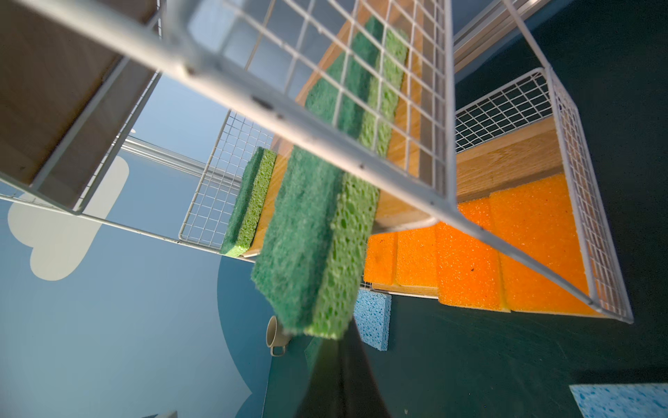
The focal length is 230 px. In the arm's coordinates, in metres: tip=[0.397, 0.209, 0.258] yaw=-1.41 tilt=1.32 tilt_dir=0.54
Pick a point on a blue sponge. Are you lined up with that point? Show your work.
Blue sponge: at (374, 303)
Going straight down, the gripper lands at: (565, 366)
Offset right in the picture ≈ -0.214 m
Offset up in the picture ≈ 0.091 m
Picture right, in the arm's axes = (cos(yaw), sin(yaw)) = (cos(-1.41), sin(-1.41)) = (0.160, -0.987)
Picture up, in the arm's axes = (-sin(yaw), cos(yaw)) = (0.987, 0.160)
Move = offset right × picture right + offset up × picture up = -0.214 × (0.160, -0.987) + 0.091 × (0.987, 0.160) = (0.056, 0.226) m
Goal = tip + move = (0.397, 0.209) + (0.056, 0.226) = (0.453, 0.435) m
Length of the move = √(0.056² + 0.226²) = 0.233 m
Lined up (within 0.02 m)? 0.233 ≥ 0.02, so no
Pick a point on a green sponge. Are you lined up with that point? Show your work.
Green sponge: at (244, 218)
Going straight down, the gripper lands at: (565, 366)
Offset right in the picture ≈ -0.144 m
Offset up in the picture ≈ 0.119 m
Picture right, in the arm's axes = (cos(yaw), sin(yaw)) = (cos(-1.41), sin(-1.41)) = (0.160, -0.987)
Picture up, in the arm's axes = (-sin(yaw), cos(yaw)) = (0.987, 0.160)
Move = offset right × picture right + offset up × picture up = -0.144 × (0.160, -0.987) + 0.119 × (0.987, 0.160) = (0.094, 0.161) m
Goal = tip + move = (0.397, 0.209) + (0.094, 0.161) = (0.491, 0.370) m
Length of the move = √(0.094² + 0.161²) = 0.186 m
Lined up (within 0.02 m)? 0.186 ≥ 0.02, so no
